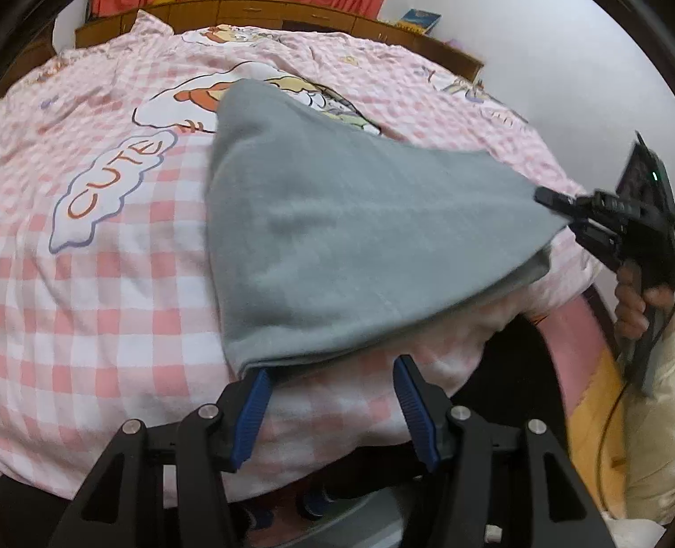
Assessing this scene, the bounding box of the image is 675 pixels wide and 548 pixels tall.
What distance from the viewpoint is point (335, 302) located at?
0.13 m

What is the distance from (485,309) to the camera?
0.635ft

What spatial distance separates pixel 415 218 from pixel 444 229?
2.2 cm

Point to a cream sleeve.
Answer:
(663, 421)

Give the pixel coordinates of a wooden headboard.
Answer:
(273,16)

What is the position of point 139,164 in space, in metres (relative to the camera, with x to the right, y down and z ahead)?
(-0.145, -0.083, 0.151)

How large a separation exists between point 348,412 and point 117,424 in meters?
0.13

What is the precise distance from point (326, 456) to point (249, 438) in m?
0.10

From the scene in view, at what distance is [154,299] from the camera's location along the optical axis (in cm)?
12.1

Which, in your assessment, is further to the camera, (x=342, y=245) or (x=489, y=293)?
(x=489, y=293)

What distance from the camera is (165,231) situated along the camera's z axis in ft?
0.44

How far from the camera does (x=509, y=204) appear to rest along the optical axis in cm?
20.1

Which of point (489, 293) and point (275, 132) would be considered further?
point (489, 293)

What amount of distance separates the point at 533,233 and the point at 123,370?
0.971ft

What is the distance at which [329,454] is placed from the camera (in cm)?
14.4

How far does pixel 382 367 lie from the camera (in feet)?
0.50

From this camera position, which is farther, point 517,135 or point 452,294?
point 517,135

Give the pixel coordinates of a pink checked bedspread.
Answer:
[98, 295]

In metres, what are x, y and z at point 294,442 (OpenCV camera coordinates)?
(-0.024, 0.094, 0.129)

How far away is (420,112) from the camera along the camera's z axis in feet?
1.35
